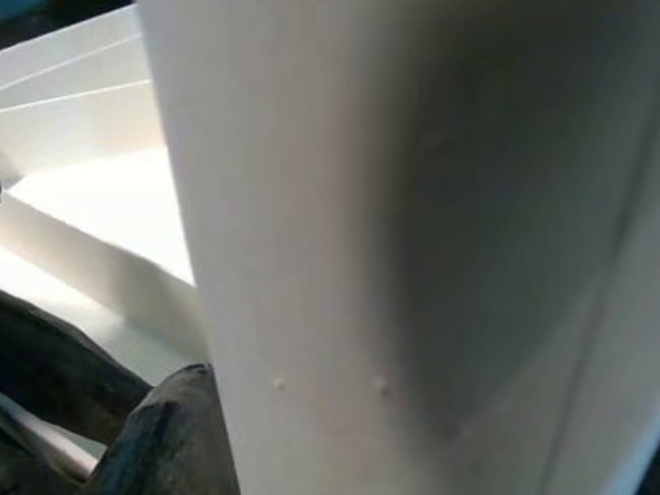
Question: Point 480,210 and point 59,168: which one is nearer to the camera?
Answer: point 480,210

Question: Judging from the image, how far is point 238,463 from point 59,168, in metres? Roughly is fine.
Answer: 0.28

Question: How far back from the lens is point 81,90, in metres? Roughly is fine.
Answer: 0.33

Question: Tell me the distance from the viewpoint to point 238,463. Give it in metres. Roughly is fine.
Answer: 0.06

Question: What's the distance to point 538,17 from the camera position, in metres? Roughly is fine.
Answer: 0.05

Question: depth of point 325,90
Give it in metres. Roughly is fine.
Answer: 0.05

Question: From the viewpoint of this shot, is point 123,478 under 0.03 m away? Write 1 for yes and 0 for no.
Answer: 0

